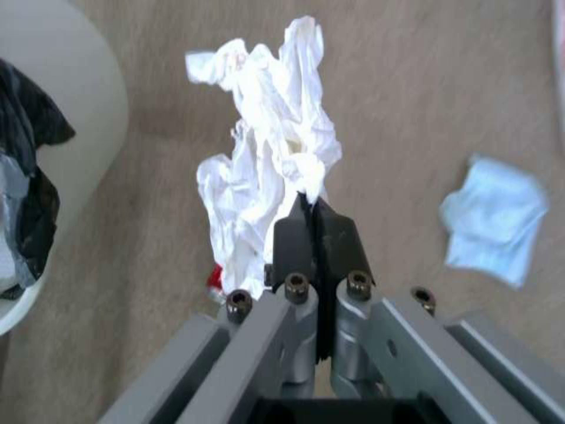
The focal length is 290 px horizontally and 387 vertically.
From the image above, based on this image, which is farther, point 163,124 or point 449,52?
point 163,124

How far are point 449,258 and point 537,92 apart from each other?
19.1cm

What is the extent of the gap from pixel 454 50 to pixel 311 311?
0.428 meters

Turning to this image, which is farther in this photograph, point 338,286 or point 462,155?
point 462,155

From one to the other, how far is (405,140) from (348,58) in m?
0.131

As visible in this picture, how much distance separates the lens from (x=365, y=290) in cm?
9.3

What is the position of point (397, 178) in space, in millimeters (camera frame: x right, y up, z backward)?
(162, 38, -405)

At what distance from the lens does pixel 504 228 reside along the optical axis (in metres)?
0.334

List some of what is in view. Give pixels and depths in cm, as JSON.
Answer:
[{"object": "pale blue tissue", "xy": [495, 218], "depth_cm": 33.9}]

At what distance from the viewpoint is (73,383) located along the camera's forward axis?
1.834ft

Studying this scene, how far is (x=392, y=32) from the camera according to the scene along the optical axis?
16.66 inches

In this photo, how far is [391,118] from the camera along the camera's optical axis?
0.414 m

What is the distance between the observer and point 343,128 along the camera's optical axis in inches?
17.15

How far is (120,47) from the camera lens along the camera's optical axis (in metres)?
0.593

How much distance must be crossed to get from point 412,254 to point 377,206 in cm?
6.7

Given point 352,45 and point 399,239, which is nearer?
point 399,239

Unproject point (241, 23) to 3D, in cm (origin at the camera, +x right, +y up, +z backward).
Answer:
(-7.4, 25.4, -50.7)

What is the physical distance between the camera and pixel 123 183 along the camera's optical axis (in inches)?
22.09
